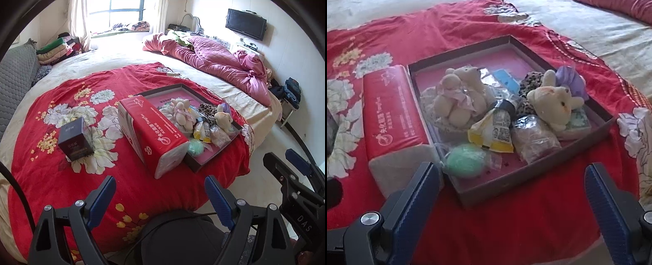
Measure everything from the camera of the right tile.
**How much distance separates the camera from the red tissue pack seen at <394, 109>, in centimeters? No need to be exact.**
30 cm

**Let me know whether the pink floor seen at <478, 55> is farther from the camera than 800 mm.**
no

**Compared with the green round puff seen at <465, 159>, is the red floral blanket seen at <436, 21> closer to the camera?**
no

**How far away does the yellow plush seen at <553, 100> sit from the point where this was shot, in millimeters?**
305 mm

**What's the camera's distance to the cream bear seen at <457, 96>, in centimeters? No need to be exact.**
32 cm

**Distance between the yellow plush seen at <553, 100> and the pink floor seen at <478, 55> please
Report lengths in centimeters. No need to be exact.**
26 cm

